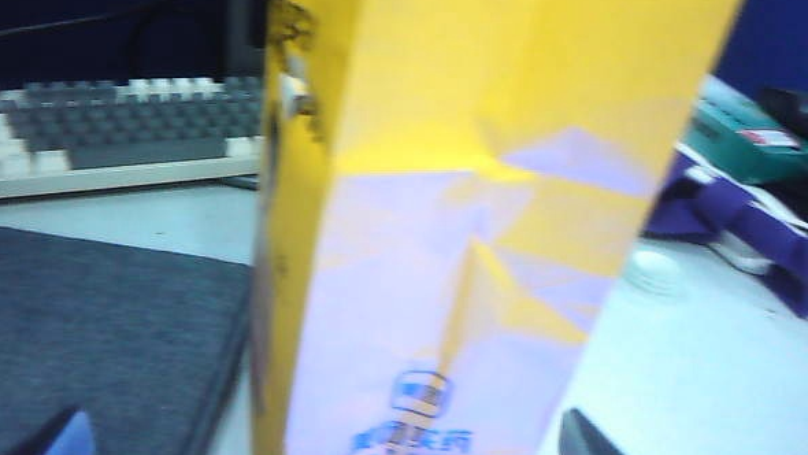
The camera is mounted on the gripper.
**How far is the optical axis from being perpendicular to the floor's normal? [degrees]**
around 31 deg

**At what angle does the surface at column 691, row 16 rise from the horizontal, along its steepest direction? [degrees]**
around 90 deg

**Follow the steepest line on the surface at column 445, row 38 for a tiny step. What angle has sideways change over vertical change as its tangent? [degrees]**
around 4 deg

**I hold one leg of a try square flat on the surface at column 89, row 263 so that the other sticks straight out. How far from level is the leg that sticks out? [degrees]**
around 90 deg

